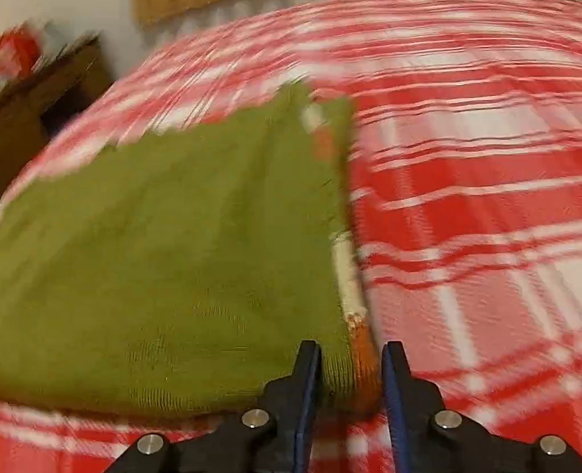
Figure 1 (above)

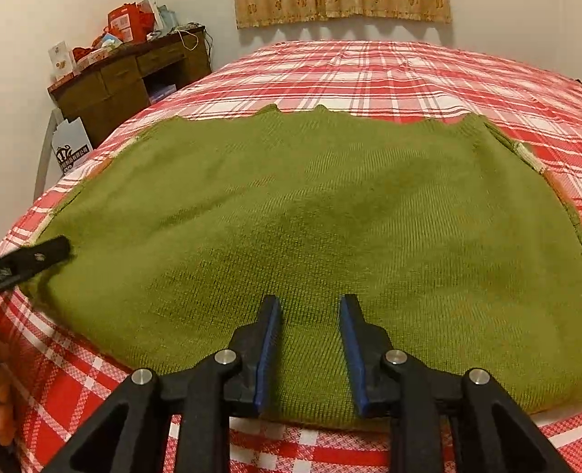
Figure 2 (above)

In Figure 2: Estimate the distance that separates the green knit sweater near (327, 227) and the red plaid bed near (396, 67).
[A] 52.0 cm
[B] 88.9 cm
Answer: A
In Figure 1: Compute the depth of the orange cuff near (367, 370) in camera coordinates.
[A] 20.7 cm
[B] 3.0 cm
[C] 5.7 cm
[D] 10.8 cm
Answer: D
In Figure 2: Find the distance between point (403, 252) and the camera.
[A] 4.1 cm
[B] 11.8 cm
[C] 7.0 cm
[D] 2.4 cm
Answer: B
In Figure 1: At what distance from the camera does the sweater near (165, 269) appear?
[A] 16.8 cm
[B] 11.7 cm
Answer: A
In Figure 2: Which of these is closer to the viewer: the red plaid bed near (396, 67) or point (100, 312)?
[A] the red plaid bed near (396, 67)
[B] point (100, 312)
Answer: B
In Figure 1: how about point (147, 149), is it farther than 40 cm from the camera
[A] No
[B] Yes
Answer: A
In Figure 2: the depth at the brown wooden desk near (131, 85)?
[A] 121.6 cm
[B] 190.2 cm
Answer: A
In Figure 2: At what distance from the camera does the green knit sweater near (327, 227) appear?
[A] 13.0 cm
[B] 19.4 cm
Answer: A
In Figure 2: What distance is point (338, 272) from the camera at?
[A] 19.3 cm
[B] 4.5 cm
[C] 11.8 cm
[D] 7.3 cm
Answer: C
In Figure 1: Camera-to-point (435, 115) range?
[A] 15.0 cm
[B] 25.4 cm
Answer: B
